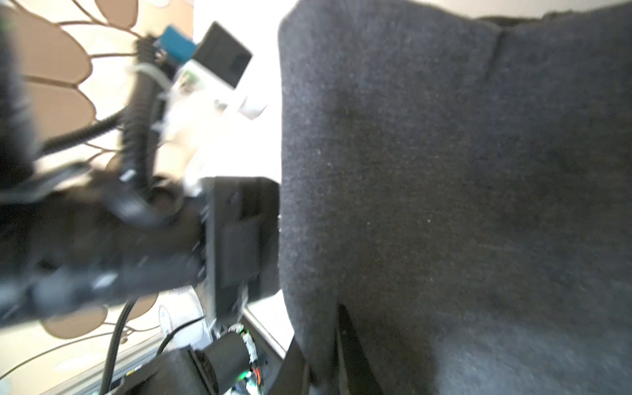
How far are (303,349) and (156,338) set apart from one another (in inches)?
27.33

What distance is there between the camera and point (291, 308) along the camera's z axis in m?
0.075

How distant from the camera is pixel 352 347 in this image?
69 mm

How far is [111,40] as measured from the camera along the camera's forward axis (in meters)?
0.382

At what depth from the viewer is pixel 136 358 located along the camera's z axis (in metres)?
0.509

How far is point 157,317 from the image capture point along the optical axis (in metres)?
0.545

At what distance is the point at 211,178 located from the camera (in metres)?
0.099

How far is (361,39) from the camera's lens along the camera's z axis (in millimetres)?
69

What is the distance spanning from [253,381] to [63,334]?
408 mm

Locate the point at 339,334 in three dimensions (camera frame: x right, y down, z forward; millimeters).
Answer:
(6, 45, 74)

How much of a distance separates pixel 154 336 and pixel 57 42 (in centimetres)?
58.9

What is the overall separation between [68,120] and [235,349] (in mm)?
436

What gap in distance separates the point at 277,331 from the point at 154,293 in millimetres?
240

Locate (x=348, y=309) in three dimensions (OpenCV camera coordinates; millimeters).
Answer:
(12, 47, 95)

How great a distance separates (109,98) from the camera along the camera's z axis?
0.395 m

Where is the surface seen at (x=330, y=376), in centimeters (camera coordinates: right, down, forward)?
(0.3, 5.4, 6.9)

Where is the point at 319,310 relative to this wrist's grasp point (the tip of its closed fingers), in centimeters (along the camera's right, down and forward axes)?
(0.1, -1.3, -1.9)

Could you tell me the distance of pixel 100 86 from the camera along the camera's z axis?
15.10 inches

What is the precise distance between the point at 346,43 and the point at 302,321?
85 millimetres
